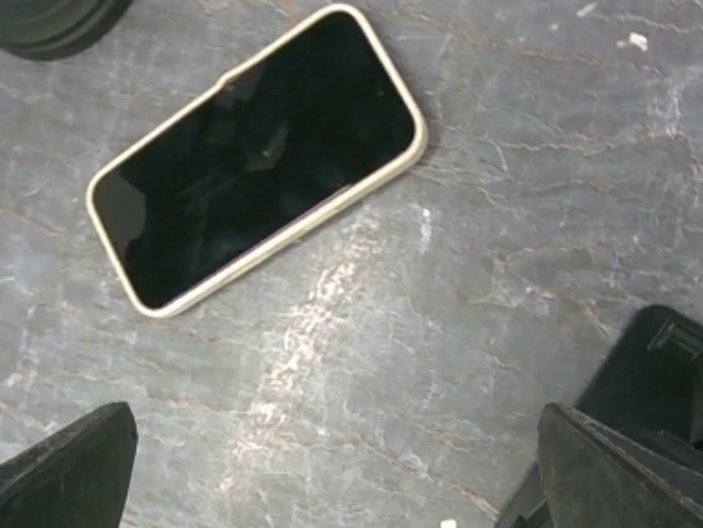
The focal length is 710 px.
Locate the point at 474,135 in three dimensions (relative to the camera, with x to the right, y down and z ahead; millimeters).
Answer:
(49, -51, 292)

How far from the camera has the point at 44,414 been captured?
0.344 meters

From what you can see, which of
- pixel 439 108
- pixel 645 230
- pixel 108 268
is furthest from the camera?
pixel 108 268

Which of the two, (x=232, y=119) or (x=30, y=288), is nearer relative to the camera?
(x=232, y=119)

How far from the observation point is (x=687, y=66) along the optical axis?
10.65 inches

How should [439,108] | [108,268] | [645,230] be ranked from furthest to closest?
1. [108,268]
2. [439,108]
3. [645,230]

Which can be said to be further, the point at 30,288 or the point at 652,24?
the point at 30,288

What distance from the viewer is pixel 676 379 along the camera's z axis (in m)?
0.255

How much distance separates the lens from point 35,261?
1.150 ft

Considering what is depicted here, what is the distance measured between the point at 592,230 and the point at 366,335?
0.099 m

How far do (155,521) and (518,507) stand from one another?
0.549ft

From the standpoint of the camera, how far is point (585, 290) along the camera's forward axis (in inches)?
10.83

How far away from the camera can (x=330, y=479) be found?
0.983 feet

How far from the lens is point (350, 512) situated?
0.971 ft

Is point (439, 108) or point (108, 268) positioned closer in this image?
point (439, 108)

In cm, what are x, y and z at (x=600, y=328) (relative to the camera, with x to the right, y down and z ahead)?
(9.5, 2.5, 27.3)

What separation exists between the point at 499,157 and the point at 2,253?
0.811 ft

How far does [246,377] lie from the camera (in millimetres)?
314

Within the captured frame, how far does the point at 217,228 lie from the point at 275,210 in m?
0.028

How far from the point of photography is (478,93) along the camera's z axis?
0.960 feet

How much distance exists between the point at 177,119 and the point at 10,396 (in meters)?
0.164

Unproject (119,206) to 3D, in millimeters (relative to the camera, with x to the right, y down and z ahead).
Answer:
(-105, -26, 324)

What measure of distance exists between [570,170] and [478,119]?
4.2 cm
